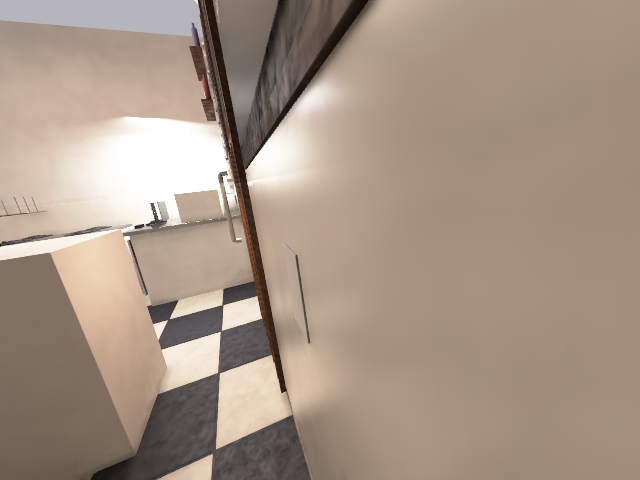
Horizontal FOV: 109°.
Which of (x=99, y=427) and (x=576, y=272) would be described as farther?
(x=99, y=427)

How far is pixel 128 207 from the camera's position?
3123mm

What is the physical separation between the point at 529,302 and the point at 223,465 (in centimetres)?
140.6

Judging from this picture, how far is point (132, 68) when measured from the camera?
2916mm

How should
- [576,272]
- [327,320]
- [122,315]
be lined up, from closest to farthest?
[576,272]
[327,320]
[122,315]

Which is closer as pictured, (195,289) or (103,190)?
(195,289)

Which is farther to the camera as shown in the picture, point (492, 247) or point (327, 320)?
point (327, 320)

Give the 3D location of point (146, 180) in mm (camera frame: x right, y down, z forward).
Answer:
(-2396, -822, 3181)

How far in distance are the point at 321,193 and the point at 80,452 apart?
5.245ft

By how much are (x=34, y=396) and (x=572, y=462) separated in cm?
154.1

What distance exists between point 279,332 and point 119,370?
806 mm

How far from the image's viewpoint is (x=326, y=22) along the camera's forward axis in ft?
0.468

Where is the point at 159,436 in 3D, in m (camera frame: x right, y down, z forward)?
(-0.799, 0.978, 1.146)

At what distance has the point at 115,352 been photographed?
1.084 meters

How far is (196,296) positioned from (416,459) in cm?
301.4

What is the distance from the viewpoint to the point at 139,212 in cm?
317.7

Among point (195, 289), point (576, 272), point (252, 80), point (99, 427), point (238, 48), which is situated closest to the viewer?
point (576, 272)

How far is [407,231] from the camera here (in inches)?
4.79

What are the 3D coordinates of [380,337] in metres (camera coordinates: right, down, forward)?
(0.045, 0.072, 0.171)

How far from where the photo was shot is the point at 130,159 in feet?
10.093

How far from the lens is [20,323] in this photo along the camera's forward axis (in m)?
0.839

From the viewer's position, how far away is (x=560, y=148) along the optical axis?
61 millimetres

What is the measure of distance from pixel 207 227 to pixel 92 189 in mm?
1778
